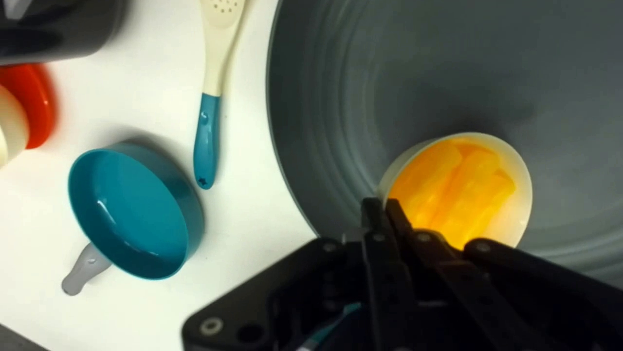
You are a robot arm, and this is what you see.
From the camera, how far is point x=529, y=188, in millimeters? 175 millimeters or so.
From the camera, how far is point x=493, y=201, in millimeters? 180 millimeters or so.
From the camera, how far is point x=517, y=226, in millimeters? 180 millimeters or so.
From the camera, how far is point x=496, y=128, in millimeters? 190 millimeters or so.
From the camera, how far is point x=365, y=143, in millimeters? 213 millimeters or so.
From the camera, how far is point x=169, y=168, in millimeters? 258 millimeters or so.
